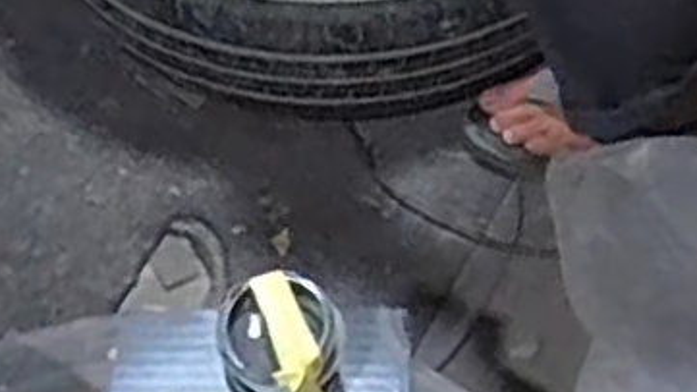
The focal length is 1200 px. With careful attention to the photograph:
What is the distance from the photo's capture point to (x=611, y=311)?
805 mm

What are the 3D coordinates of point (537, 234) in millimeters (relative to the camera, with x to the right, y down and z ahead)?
(155, 31, 979)

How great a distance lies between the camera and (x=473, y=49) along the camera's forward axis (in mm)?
988

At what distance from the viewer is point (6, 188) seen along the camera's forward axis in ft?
3.377

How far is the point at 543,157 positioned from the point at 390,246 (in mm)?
148

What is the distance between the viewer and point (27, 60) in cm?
112.2

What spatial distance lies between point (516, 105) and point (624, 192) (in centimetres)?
19.7

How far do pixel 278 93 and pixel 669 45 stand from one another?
34.3cm

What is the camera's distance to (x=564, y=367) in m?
0.883

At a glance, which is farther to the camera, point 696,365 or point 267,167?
point 267,167

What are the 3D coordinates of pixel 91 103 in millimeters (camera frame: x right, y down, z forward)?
(-217, -78, 1075)

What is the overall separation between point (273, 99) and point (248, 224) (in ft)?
0.373

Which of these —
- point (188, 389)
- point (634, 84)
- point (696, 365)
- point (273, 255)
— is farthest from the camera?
point (273, 255)

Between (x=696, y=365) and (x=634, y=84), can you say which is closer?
(x=696, y=365)

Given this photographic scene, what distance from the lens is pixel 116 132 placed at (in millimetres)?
1056

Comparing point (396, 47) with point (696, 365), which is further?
point (396, 47)

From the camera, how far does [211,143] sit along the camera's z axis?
1.042m

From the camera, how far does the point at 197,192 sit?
1.012m

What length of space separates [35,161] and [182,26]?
17.1 centimetres

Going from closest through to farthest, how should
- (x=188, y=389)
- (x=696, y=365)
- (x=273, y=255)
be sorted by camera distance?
(x=188, y=389)
(x=696, y=365)
(x=273, y=255)

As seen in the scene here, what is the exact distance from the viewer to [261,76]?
3.318 ft

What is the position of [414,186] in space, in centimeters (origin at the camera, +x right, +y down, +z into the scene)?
(5.5, -0.8, 101.0)

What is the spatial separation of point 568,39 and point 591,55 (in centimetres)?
2.5
